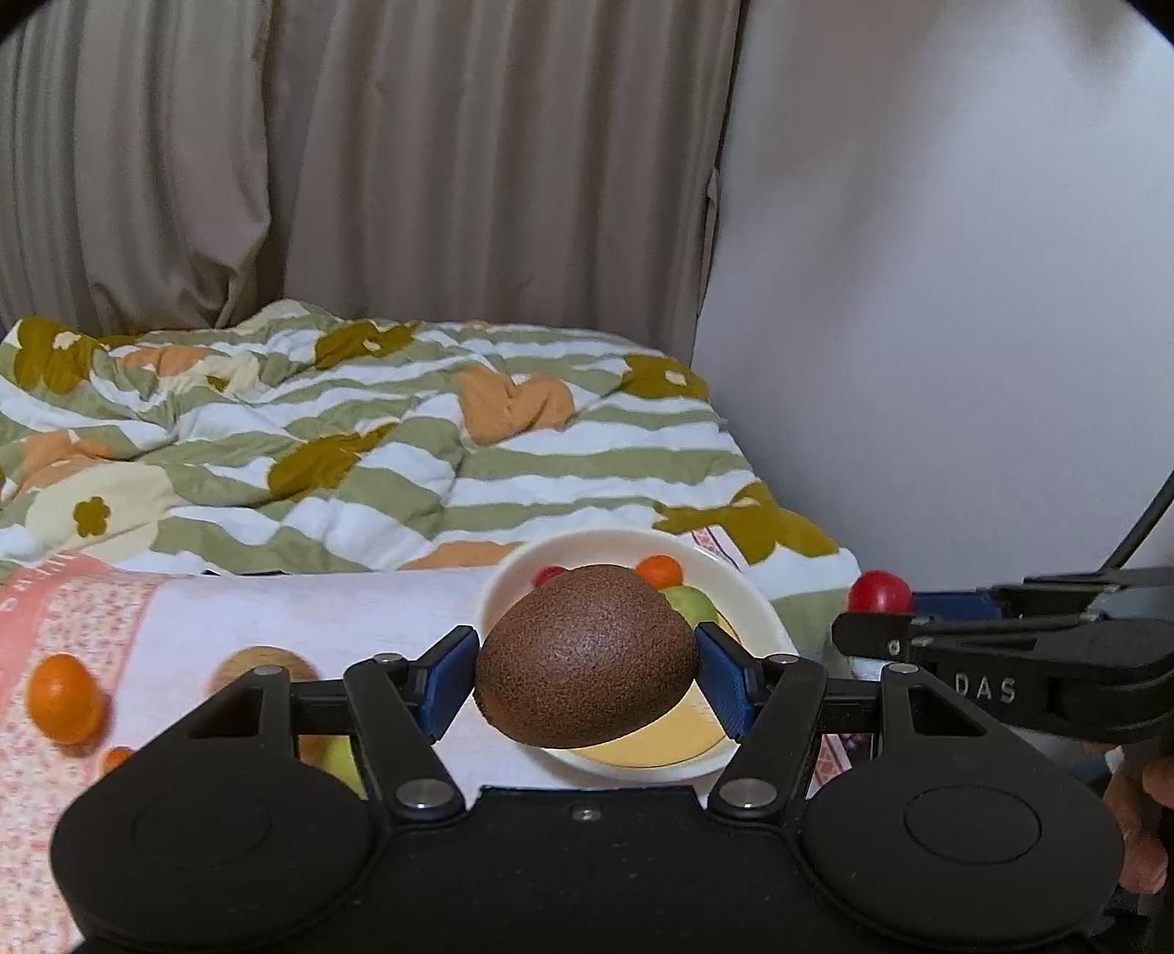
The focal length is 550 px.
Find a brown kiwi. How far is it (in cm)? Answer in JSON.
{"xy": [593, 654], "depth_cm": 12.8}
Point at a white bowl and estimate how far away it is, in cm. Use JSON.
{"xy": [756, 624], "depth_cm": 36.1}
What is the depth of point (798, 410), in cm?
99.9
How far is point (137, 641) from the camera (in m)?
0.280
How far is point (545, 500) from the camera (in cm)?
77.7
